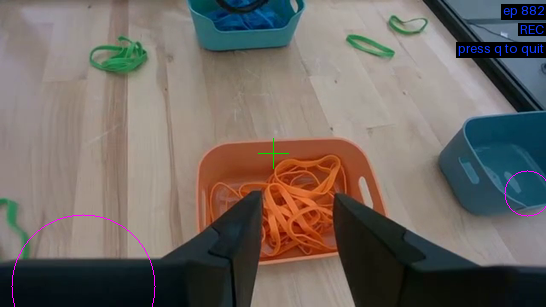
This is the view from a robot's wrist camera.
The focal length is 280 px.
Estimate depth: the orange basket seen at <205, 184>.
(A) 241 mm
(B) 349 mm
A
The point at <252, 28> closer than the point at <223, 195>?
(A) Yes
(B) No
B
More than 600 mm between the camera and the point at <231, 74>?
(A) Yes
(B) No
B
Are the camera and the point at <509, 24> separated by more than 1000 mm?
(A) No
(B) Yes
B
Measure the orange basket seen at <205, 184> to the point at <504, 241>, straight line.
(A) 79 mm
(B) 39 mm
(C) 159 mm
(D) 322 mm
D
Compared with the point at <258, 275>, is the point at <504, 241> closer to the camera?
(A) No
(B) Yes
A
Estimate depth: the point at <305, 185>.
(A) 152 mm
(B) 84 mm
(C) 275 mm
C
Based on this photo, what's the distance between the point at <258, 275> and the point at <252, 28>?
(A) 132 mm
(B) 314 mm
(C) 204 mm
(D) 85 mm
B
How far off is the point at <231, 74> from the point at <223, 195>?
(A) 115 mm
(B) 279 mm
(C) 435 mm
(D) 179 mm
D
